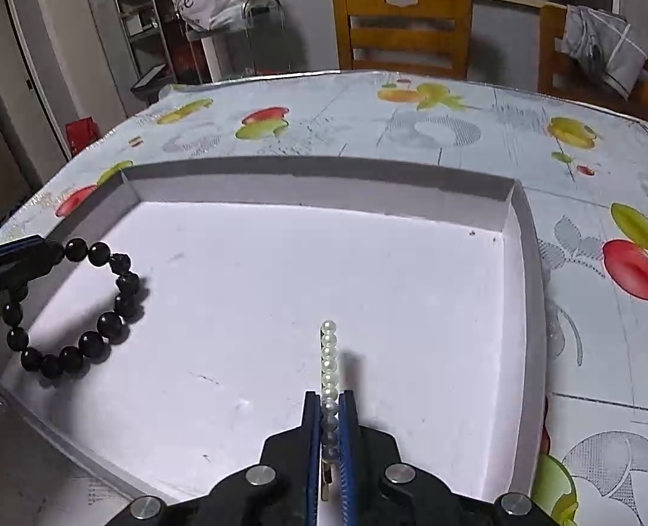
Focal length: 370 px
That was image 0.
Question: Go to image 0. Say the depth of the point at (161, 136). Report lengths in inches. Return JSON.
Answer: {"result_in": 16.3}

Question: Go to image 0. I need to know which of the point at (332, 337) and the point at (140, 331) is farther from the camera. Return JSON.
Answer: {"result": "point at (140, 331)"}

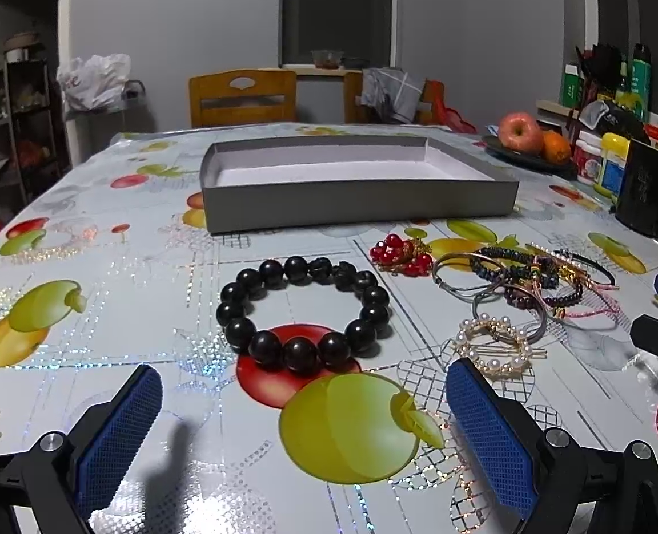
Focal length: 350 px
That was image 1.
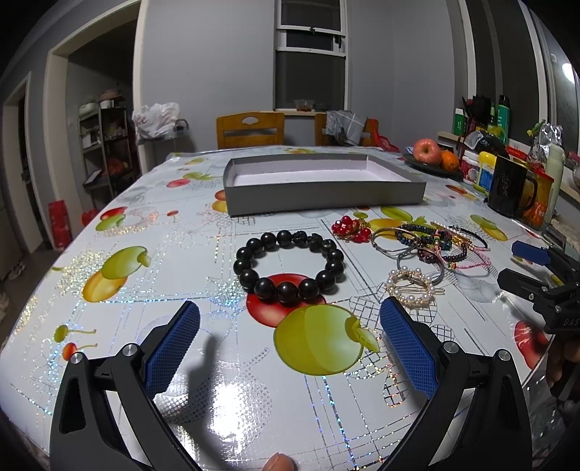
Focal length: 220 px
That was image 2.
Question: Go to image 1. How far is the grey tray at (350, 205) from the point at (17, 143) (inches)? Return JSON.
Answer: {"result_in": 100.1}

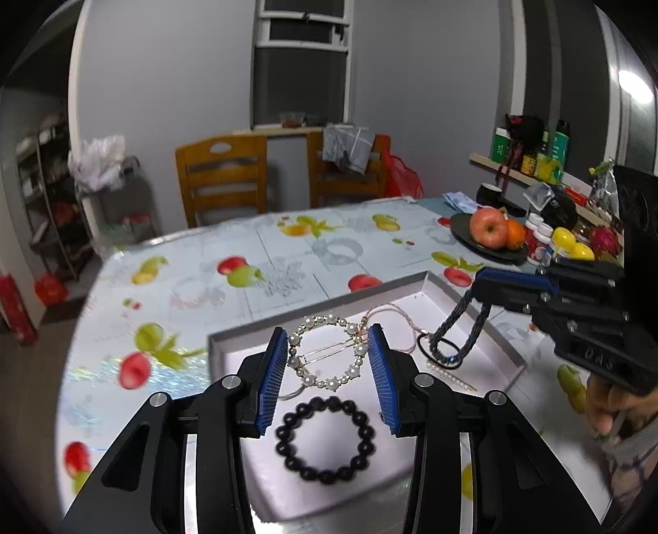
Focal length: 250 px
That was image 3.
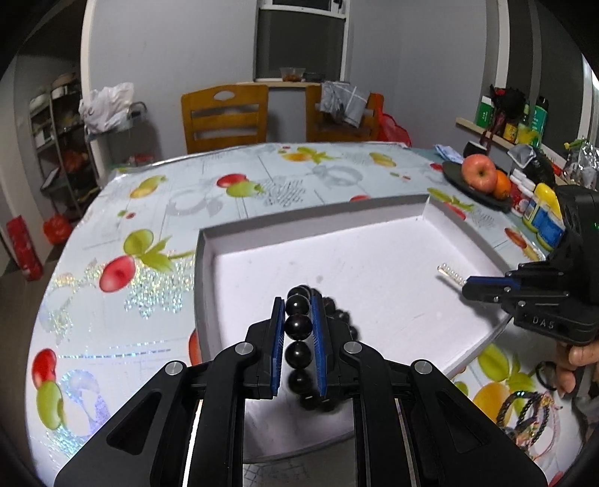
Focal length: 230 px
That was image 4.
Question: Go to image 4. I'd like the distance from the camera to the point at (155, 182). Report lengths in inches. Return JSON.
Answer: {"result_in": 13.8}

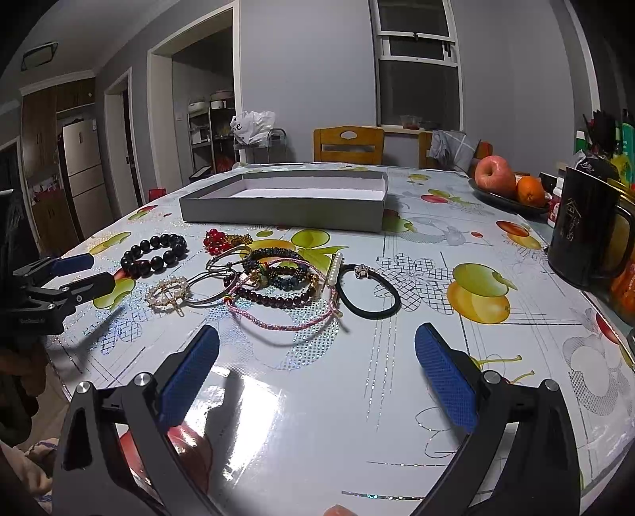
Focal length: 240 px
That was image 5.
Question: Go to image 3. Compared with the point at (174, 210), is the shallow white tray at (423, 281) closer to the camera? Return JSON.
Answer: {"result": true}

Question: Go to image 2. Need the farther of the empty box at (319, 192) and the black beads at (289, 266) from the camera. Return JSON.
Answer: {"result": "empty box"}

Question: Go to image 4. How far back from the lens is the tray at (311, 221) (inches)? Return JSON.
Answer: {"result_in": 9.4}

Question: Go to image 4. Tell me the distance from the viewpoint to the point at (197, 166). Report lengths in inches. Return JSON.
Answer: {"result_in": 15.8}

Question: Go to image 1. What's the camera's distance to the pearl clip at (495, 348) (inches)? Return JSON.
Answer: {"result_in": 6.3}

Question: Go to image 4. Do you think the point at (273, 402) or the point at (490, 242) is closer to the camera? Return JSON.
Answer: {"result": "point at (273, 402)"}

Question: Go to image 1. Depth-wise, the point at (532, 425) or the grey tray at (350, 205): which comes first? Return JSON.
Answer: {"result": "point at (532, 425)"}

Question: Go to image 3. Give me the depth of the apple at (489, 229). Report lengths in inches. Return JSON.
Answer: {"result_in": 16.8}

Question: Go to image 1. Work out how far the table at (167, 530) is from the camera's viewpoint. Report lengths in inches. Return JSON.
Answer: {"result_in": 3.1}

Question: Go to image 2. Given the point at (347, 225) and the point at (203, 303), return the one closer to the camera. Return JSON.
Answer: {"result": "point at (203, 303)"}

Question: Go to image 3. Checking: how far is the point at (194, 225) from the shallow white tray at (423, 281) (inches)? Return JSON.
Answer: {"result_in": 42.3}

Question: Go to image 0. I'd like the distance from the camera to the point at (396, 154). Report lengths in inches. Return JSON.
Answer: {"result_in": 11.3}

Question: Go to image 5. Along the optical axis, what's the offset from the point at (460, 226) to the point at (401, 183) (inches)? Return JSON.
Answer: {"result_in": 8.8}

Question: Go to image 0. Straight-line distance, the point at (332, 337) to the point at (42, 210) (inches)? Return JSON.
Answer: {"result_in": 16.0}

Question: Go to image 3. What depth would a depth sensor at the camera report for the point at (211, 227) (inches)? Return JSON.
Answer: {"result_in": 19.3}

